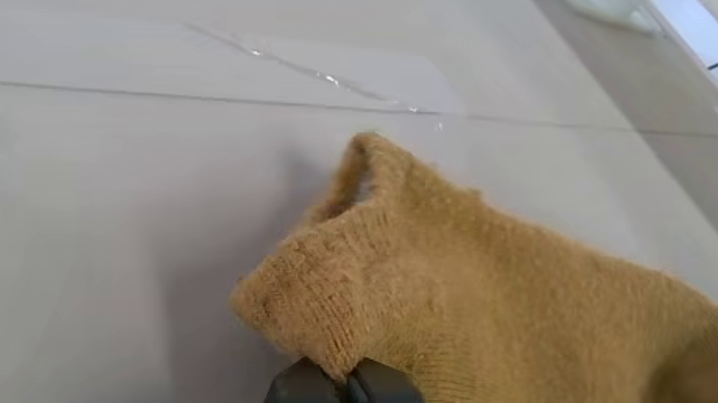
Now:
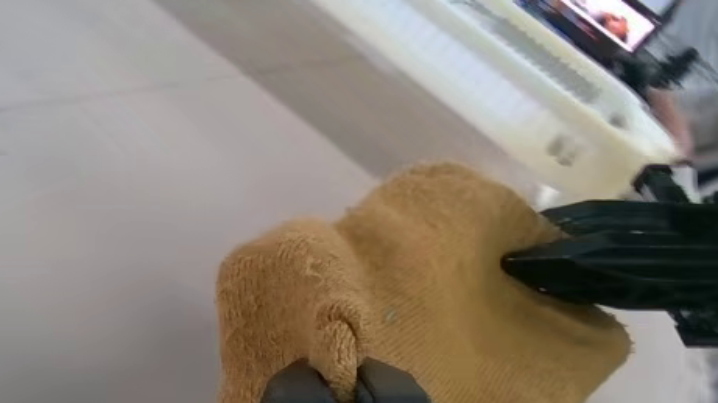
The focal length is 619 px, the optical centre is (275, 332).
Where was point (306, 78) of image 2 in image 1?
[690, 156]
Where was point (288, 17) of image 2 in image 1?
[671, 79]
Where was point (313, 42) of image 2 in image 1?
[694, 114]
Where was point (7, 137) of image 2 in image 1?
[440, 154]
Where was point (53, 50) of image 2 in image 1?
[475, 63]
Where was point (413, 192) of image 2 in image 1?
moved
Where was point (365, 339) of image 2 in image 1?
moved
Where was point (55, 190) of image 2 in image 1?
hidden
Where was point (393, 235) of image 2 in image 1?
moved
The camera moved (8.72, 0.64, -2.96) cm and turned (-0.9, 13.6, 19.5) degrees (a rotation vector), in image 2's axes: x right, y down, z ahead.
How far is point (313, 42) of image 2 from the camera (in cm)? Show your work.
Same point in image 1: (694, 114)
Lens distortion: too large to triangulate
Depth ≈ 50.0 cm
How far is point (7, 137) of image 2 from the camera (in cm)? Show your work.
Same point in image 1: (440, 154)
Lens distortion: small
Without the rotation = (440, 154) rotated by (0.9, -13.6, -19.5) degrees = (224, 128)
Parallax in x = 224 - 7 = 217 px
Pixels from centre = 224 - 275 = -51 px
Depth = (focal length · move right - pixels from centre · move ahead) / parallax = (619 · 8.72 - (-51) · (-2.96)) / 217 = (5397.68 - 150.96) / 217 = 5246.72 / 217 = 24.2 cm
